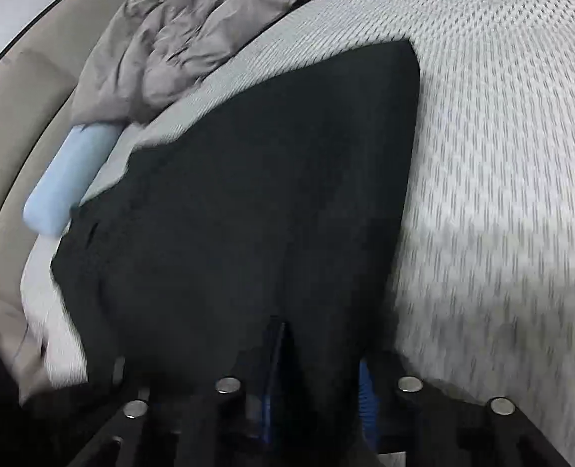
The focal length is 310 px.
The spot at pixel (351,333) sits 0.097 m from the camera.
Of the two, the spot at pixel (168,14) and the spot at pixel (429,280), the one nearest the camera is the spot at pixel (429,280).
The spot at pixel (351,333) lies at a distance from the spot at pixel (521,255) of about 0.066 m.
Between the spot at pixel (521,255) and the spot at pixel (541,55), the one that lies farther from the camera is the spot at pixel (541,55).
